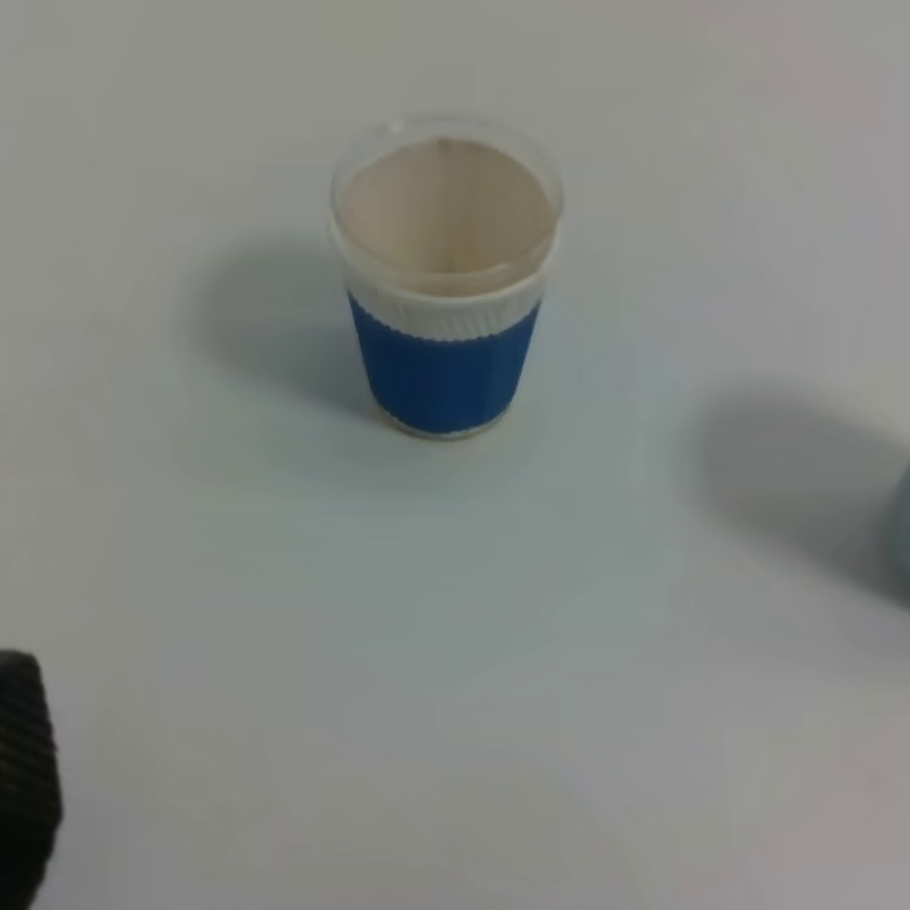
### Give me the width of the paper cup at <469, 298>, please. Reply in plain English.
Something like 2.5 in.

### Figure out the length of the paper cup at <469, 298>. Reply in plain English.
I'd put the paper cup at <469, 298> at 4.4 in.

